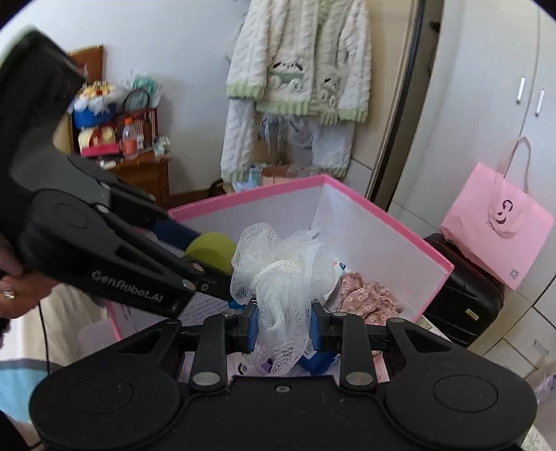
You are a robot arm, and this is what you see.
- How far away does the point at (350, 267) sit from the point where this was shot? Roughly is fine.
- 34 cm, roughly.
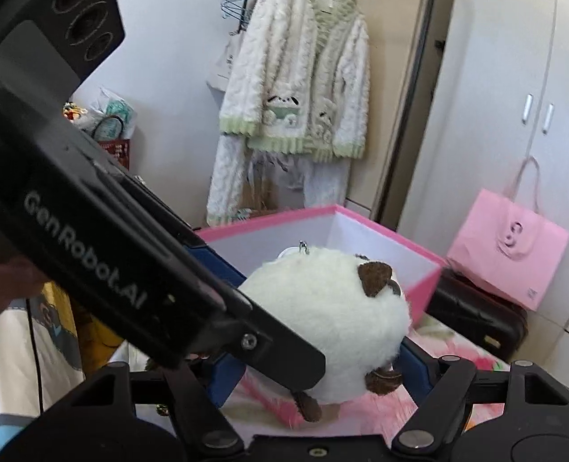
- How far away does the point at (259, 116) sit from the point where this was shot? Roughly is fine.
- 97 cm, roughly.
